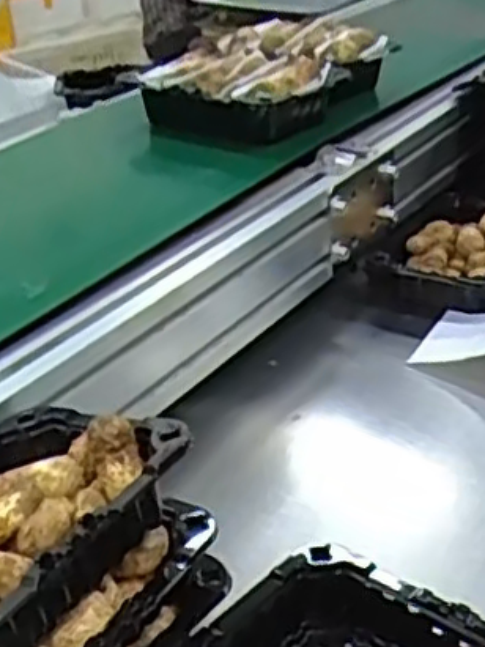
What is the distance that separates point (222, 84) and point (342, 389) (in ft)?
0.925

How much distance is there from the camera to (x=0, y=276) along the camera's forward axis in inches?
33.32

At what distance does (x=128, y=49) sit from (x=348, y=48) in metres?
1.464

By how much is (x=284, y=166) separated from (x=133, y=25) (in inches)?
60.97

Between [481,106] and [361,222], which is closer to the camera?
[361,222]

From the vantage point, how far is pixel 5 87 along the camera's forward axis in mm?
1398

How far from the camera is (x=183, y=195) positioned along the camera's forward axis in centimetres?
81.1

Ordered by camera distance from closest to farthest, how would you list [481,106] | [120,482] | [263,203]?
1. [120,482]
2. [263,203]
3. [481,106]

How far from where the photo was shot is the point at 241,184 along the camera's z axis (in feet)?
2.558

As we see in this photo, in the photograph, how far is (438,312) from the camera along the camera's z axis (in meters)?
0.800

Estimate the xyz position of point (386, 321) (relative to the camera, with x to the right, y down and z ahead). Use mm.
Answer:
(125, -1, 806)

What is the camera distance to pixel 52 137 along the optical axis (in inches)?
31.66

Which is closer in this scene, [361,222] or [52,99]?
[361,222]

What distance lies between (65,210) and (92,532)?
0.490m

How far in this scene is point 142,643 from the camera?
0.464 m

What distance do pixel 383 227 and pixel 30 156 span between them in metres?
0.316

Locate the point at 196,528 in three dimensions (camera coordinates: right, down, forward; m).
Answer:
(-0.024, 0.106, 0.471)

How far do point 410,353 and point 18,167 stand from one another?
0.370 metres

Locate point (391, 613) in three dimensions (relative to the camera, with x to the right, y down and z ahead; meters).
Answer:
(0.077, 0.150, 0.468)

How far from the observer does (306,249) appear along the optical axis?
2.473 feet

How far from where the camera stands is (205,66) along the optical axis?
845 millimetres

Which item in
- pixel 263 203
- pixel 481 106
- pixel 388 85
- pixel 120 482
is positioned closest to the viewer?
pixel 120 482
